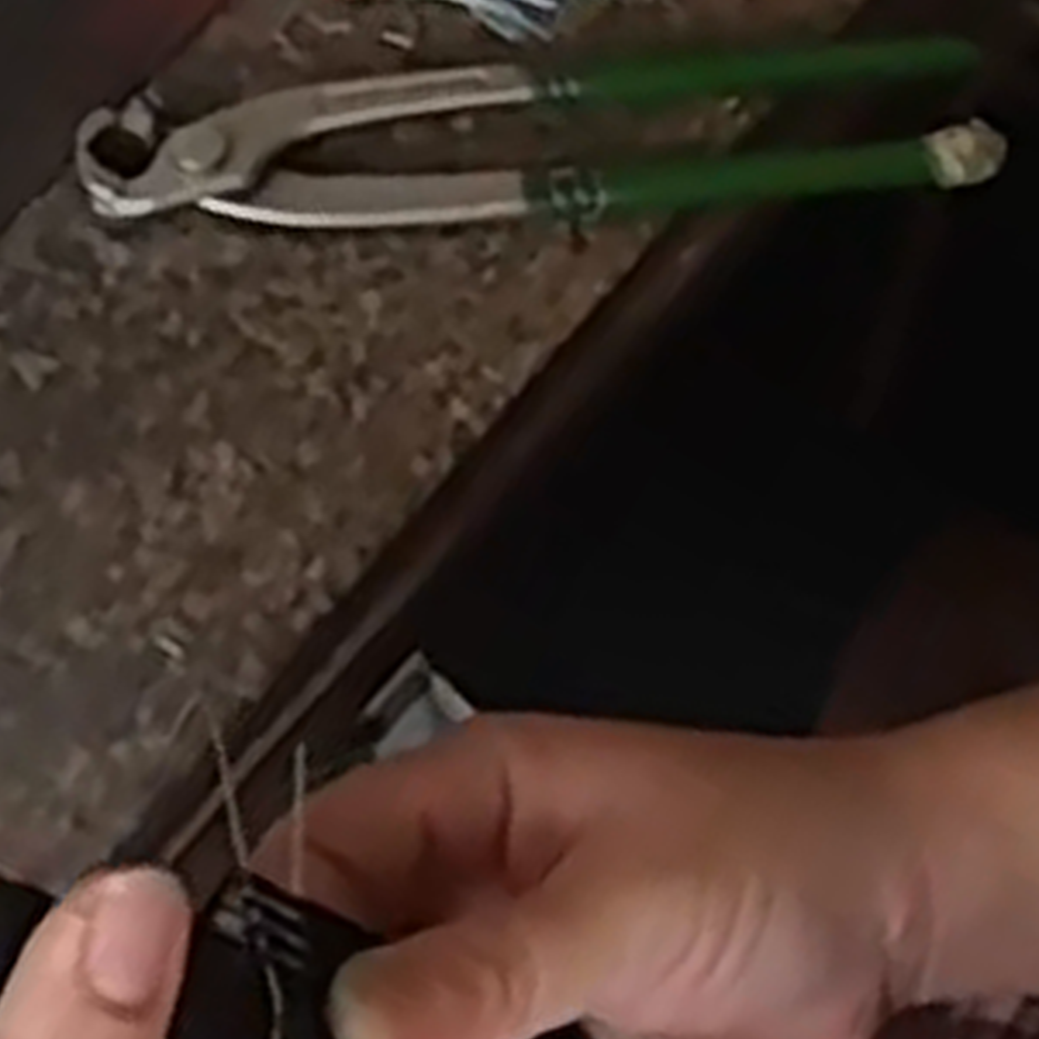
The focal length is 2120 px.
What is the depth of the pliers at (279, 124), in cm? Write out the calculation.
Edges: (84, 194), (983, 123)
Actual span across the view ≈ 19.9 cm
Span in the image = √((983 - 84)² + (194 - 123)²) = 902 px
Depth = focal length · actual span / span in the image = 2120 · 19.9 / 902 = 46.8 cm
